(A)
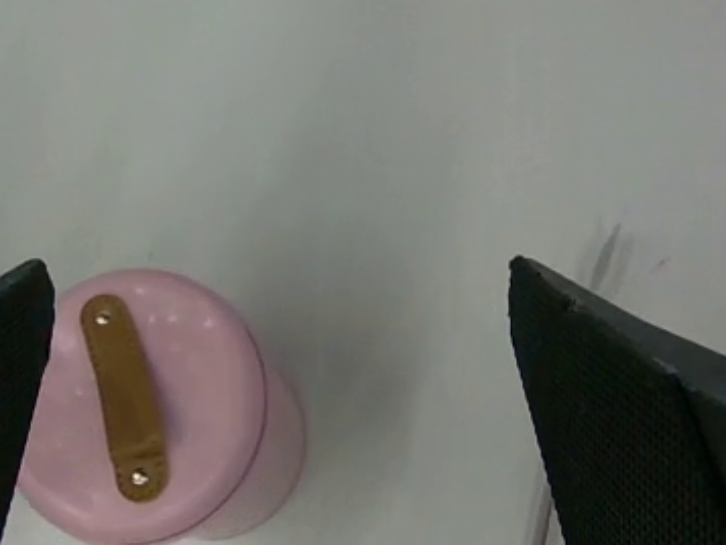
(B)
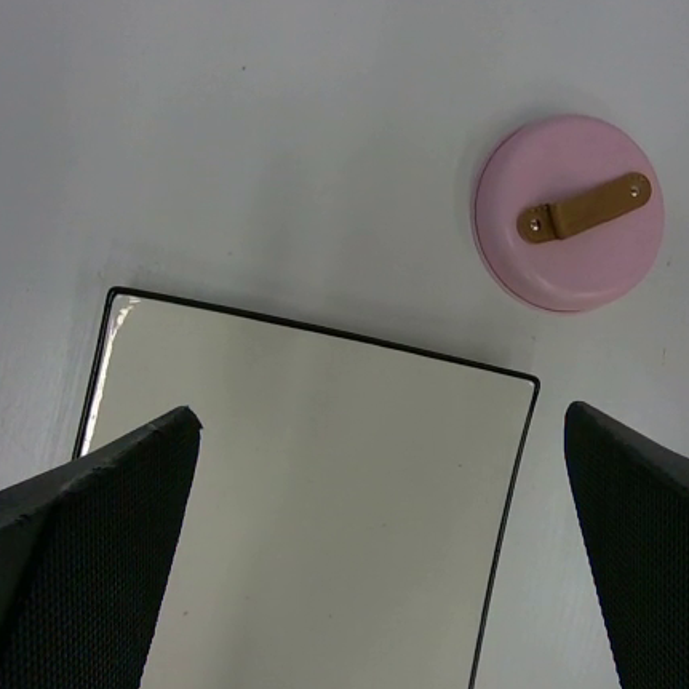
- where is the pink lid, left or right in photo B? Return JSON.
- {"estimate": "right"}
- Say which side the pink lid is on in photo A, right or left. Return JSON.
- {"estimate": "left"}
